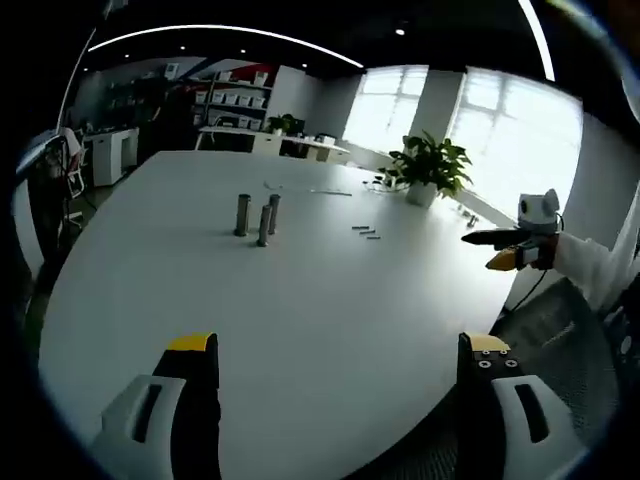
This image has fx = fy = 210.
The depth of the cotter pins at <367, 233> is 433 millimeters.
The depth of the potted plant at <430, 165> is 791 millimeters.
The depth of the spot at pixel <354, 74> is 3419 millimeters.
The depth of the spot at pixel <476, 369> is 64 millimeters.
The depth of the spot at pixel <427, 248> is 460 millimeters.
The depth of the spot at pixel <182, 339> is 80 millimeters.
